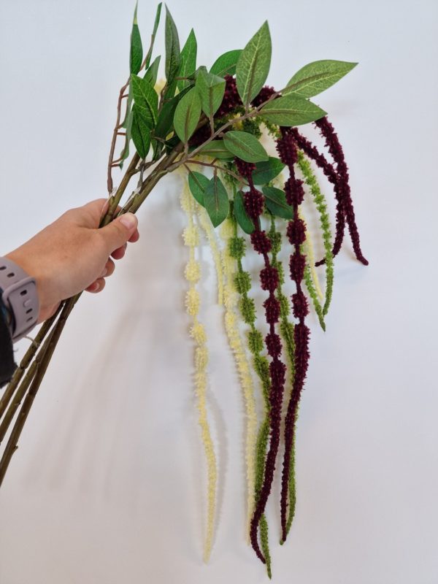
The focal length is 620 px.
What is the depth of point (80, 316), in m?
0.77
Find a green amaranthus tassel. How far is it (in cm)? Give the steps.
Position in the image: (260, 374)
Edges: (231, 216), (269, 575)
Size in pixels = sqrt((269 - 231)^2 + (575 - 216)^2) = 361 px
Actual size ≈ 41.7 cm
Depth = focal length * actual size / size in pixels = 620 * 41.7 / 361 = 71.6 cm
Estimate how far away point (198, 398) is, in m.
0.75
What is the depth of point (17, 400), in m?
0.67
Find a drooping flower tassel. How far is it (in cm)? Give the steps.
Position in the image: (297, 309)
Edges: (282, 540), (291, 134)
Size in pixels = sqrt((291 - 282)^2 + (540 - 134)^2) = 406 px
Actual size ≈ 43.4 cm
Depth = focal length * actual size / size in pixels = 620 * 43.4 / 406 = 66.3 cm
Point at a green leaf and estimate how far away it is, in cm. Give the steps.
Position in the image: (254, 65)
Edges: (244, 105), (266, 22)
Size in pixels = sqrt((266 - 244)^2 + (105 - 22)^2) = 86 px
Actual size ≈ 8.4 cm
Depth = focal length * actual size / size in pixels = 620 * 8.4 / 86 = 60.6 cm
